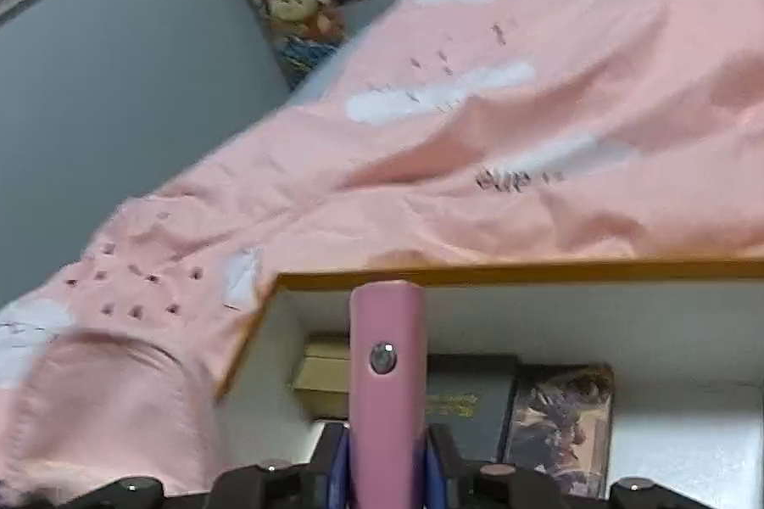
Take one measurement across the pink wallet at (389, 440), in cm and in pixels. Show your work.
Actual size ≈ 1.5 cm
Edges: (348, 440), (425, 441)
Size in the image = √((425 - 348)² + (441 - 440)²) = 77 px
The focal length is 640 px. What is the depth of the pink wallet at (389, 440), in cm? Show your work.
Depth = focal length × actual size / size in the image = 640 × 1.5 / 77 = 12.5 cm
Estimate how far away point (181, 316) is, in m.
0.577
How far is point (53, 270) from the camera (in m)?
1.410
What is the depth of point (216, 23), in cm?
184.9
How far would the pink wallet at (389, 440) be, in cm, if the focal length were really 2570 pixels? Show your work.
Depth = focal length × actual size / size in the image = 2570 × 1.5 / 77 = 50.1 cm
